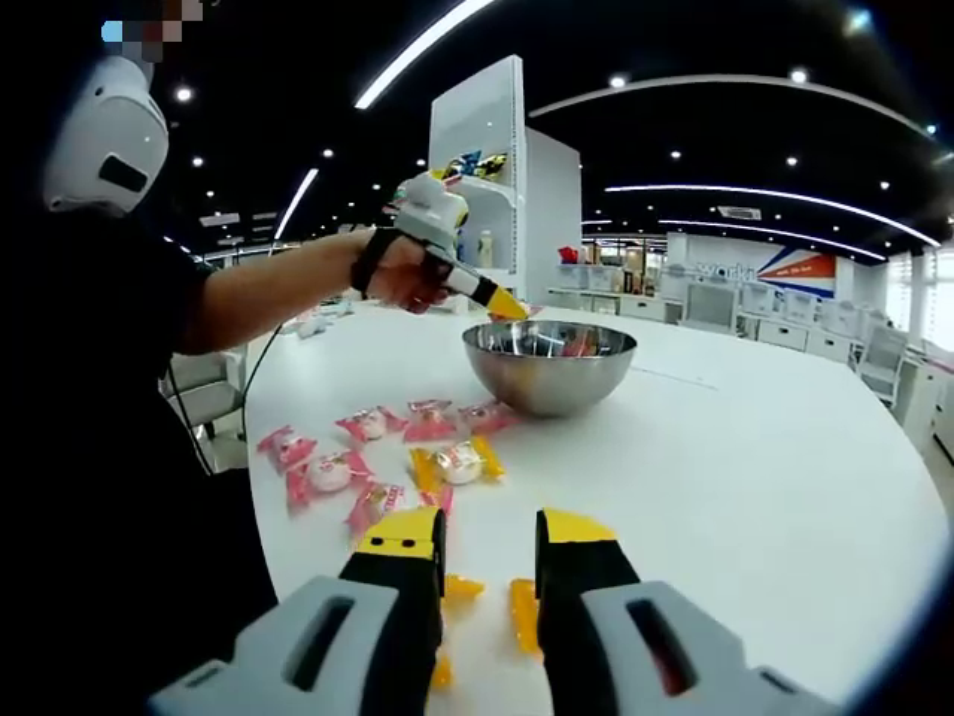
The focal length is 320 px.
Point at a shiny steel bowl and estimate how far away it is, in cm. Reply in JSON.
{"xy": [552, 369], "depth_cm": 27.1}
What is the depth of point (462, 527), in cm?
19.0
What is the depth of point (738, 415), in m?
0.319
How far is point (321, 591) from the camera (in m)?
0.048
